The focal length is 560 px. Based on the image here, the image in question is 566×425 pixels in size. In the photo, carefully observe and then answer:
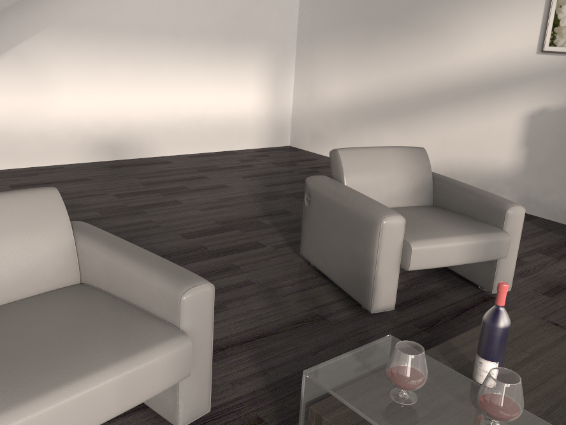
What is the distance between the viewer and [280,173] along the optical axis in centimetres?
570

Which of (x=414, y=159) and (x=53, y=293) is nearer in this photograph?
(x=53, y=293)

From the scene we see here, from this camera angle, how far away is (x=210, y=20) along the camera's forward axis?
605cm

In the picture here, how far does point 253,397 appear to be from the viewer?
84.7 inches

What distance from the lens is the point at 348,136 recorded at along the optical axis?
6390 mm

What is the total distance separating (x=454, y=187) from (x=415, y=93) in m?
2.49

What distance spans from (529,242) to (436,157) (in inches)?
63.3

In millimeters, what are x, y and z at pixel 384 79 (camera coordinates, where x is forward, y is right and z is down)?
(5881, 1061, -1396)

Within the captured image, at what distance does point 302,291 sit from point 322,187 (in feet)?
1.93

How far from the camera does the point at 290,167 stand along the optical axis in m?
6.01

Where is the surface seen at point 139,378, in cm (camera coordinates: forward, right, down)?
(161, -40, 47)

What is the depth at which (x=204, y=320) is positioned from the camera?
73.1 inches

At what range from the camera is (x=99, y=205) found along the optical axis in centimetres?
430

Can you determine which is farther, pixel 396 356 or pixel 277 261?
pixel 277 261

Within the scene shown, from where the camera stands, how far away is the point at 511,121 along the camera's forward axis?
4.85 m

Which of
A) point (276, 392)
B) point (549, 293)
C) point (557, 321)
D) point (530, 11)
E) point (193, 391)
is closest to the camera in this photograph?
point (193, 391)

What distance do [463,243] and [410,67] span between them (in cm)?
323

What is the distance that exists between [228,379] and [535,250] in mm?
2646

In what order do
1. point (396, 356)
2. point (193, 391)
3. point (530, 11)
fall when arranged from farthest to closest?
point (530, 11) > point (193, 391) > point (396, 356)

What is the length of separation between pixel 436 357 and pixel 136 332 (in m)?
1.05

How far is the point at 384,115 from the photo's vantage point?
5.94 m

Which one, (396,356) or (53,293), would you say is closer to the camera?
(396,356)

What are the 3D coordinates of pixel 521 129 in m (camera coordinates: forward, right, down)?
(4.79, 2.04, -0.71)
